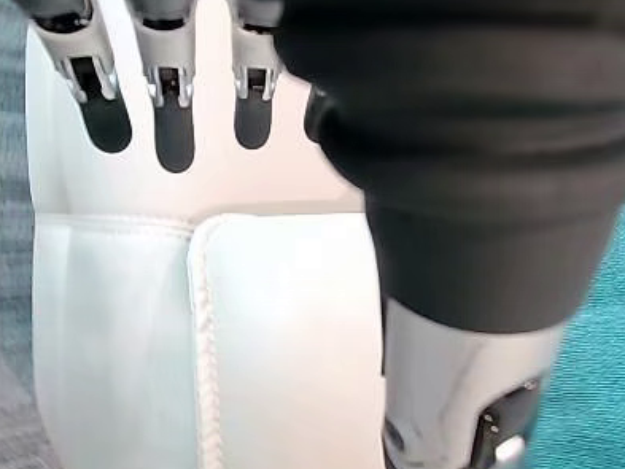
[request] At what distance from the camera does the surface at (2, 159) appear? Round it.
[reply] about 21 inches
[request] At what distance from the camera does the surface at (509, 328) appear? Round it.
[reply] about 3 inches
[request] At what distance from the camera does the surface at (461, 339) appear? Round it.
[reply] about 3 inches
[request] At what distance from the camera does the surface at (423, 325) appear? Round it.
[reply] about 3 inches
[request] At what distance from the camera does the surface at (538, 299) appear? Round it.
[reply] about 3 inches
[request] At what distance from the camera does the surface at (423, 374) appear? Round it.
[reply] about 3 inches
